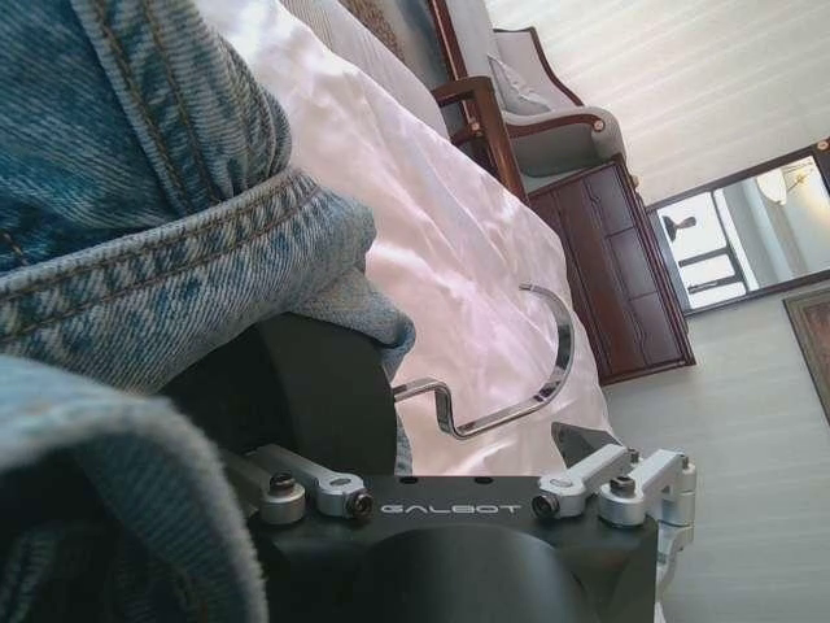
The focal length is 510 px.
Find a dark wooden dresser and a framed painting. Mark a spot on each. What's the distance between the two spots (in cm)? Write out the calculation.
Dark wooden dresser: pixel (627, 308), depth ≈ 266.2 cm
Framed painting: pixel (808, 310), depth ≈ 266.2 cm
Gap in the image plane ≈ 96.5 cm
Depth gap = 266.2 − 266.2 = 0.0 cm
Total distance = √(gap in the image plane² + depth gap²) = √(96.5² + 0.0²) = 96.5 cm
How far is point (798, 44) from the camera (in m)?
2.738
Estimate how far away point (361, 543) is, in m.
0.108
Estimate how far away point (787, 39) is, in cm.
276.3
